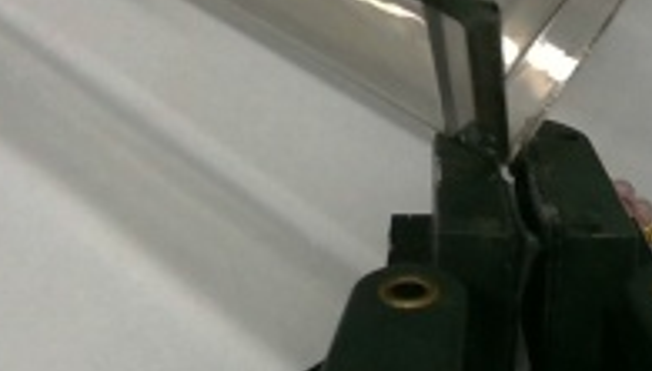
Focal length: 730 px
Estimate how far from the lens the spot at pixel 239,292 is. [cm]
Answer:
11.5 centimeters
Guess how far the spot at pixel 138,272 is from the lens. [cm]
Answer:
12.0 centimeters
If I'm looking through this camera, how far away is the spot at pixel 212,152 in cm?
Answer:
12.8 centimeters
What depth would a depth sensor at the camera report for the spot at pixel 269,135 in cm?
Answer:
12.8 centimeters
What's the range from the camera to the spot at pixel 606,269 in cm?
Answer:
6.7 centimeters
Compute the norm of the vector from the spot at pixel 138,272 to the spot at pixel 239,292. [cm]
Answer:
1.7 centimeters
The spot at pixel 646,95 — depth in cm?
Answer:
11.6 centimeters
